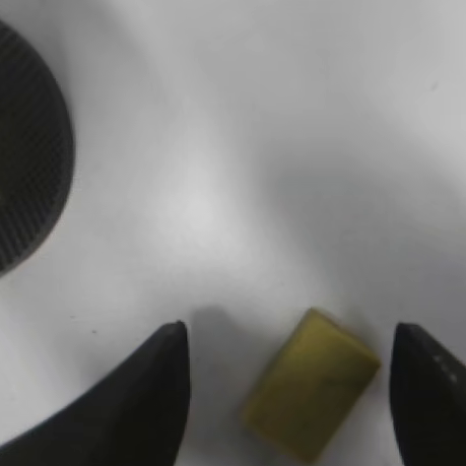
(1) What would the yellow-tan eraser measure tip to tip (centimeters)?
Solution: About 3.5 cm
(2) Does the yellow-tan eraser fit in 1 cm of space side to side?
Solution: Nope
